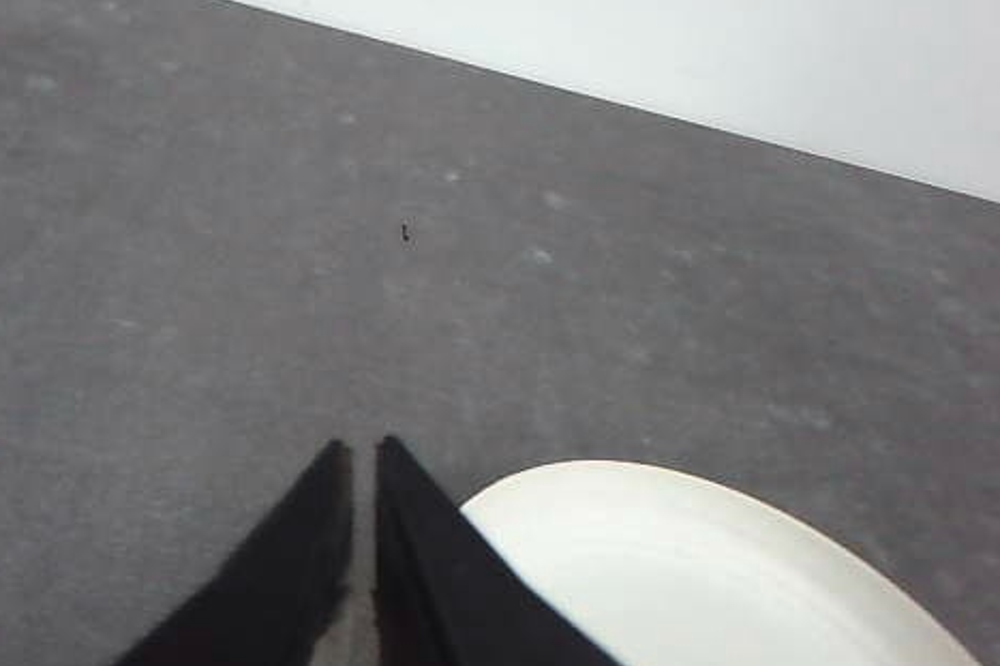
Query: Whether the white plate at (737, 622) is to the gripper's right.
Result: yes
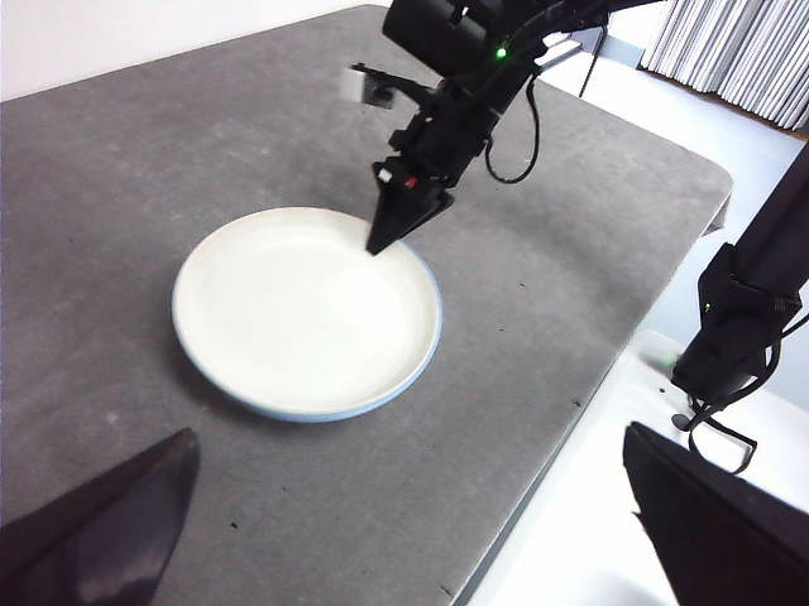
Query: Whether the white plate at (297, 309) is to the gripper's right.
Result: no
